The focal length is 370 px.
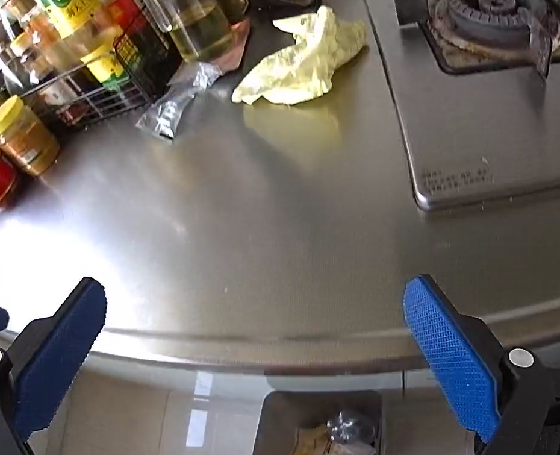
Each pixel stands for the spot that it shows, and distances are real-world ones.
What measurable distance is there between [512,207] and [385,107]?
144mm

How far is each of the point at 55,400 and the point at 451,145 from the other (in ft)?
0.904

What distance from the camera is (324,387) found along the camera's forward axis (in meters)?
0.543

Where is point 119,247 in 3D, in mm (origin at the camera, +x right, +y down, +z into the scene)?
(-149, 22, 324)

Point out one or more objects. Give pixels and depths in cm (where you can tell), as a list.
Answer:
- gas hob (494, 17): 27.4 cm
- small clear plastic bag (177, 101)
- grey trash bin (283, 420): 57.8 cm
- crumpled pale-yellow wrapper (304, 62): 28.5 cm

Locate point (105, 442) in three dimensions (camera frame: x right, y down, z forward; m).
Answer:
(-0.578, 0.774, 1.032)

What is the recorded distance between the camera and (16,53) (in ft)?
1.205

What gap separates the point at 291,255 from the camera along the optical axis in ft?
0.864

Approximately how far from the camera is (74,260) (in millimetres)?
336

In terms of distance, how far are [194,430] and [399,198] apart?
3.385ft

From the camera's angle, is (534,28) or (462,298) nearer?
(462,298)

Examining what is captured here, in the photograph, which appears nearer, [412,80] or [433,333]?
[433,333]

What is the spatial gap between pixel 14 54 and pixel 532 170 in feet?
2.047

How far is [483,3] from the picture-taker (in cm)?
29.7

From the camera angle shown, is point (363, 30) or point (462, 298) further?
point (363, 30)

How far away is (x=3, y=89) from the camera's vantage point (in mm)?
478

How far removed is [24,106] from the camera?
0.406m

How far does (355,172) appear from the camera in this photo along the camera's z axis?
0.926ft
